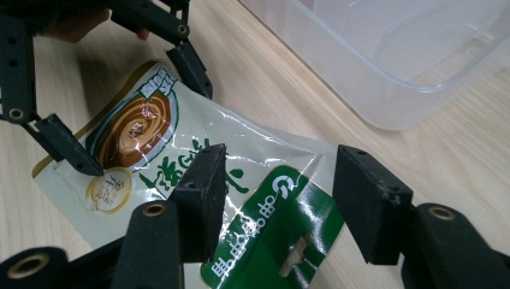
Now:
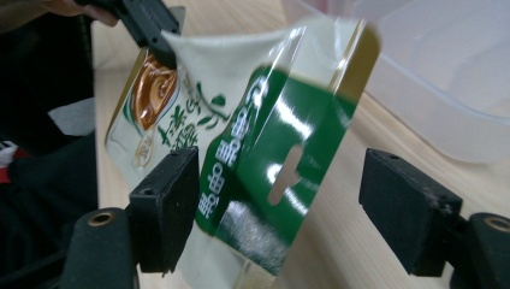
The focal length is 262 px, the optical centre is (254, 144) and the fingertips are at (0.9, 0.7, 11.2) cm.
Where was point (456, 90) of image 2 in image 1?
[381, 59]
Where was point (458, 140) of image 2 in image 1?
[380, 107]
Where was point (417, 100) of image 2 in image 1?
[348, 69]
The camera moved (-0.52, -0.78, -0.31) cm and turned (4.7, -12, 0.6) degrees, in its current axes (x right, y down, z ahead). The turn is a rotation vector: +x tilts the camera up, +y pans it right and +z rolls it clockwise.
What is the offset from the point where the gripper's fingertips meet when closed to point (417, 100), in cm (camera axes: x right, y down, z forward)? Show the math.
Same point in image 1: (348, 69)
Lens distortion: small
With the camera's turn undone = (348, 69) rotated by (-4.7, 12, -0.6) degrees = (412, 84)
Parallax in y = 84 − 100 = -16 px
Pixels from centre = 84 − 144 = -60 px
Depth = (focal length × move down − pixels from centre × move ahead) ÷ parallax = (262 × (-0.78) − (-60) × (-0.31)) ÷ (-16) = (-204.36 − 18.6) ÷ (-16) = -222.96 ÷ (-16) = 13.9 cm
Right of the camera = (x − centre x) × depth ÷ focal length = (417 − 254) × 13.9 ÷ 262 = 8.6 cm
Down from the camera = (y − centre y) × depth ÷ focal length = (100 − 144) × 13.9 ÷ 262 = -2.3 cm
From the fingertips = (right, down, depth) − fingertips = (8.6, -2.3, 13.9) − (0.9, 0.7, 11.2) = (7.7, -3.0, 2.7) cm
Would the fingertips close on that exact spot? no
